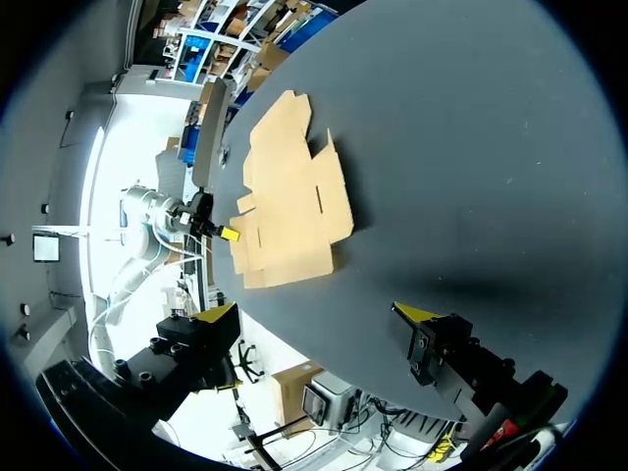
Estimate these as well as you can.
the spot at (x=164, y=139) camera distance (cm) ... 244.1
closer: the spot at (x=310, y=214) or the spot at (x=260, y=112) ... spot at (x=310, y=214)
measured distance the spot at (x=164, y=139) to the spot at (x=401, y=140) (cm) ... 373.6
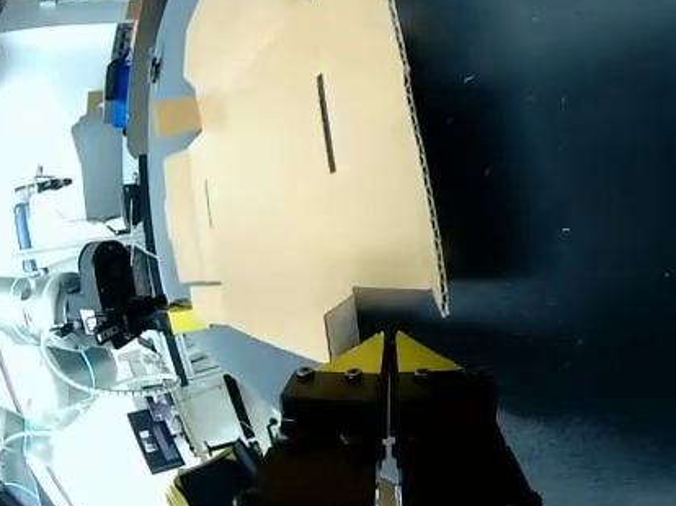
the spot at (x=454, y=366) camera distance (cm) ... 8.7
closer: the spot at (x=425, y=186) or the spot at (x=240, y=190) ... spot at (x=425, y=186)
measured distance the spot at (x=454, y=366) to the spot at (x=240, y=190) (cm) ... 17.0
